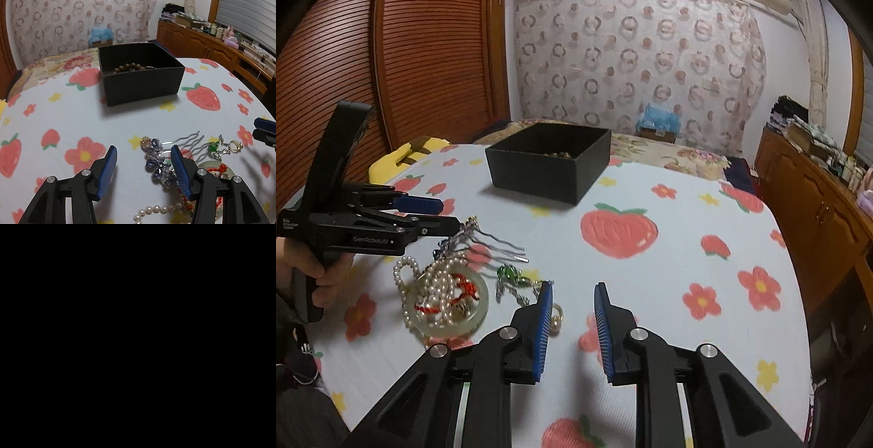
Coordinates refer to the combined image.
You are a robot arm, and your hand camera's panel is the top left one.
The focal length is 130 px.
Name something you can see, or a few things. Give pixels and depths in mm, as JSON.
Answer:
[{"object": "wooden cabinet", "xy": [216, 47], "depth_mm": 1049}]

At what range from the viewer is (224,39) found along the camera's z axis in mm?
1042

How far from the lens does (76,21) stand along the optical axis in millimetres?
1318

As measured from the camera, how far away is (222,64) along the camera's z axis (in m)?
1.050

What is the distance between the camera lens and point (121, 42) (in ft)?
6.065

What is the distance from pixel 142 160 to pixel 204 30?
6.149ft

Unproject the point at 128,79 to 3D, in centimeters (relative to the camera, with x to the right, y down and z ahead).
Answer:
(-1.3, -4.4, 16.7)

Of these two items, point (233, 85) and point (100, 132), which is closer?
point (100, 132)

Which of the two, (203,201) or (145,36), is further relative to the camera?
(145,36)

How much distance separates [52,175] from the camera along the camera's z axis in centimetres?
11.5

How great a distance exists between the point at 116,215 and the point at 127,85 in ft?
0.531

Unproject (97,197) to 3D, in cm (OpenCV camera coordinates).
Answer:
(-2.6, 5.1, 6.1)

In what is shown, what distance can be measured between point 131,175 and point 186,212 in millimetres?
77

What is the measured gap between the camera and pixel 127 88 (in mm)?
178

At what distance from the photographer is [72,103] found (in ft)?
0.653

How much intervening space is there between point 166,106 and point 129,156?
4.03 inches

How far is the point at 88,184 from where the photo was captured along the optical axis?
67 millimetres

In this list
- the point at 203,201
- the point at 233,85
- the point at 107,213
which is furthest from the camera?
the point at 233,85
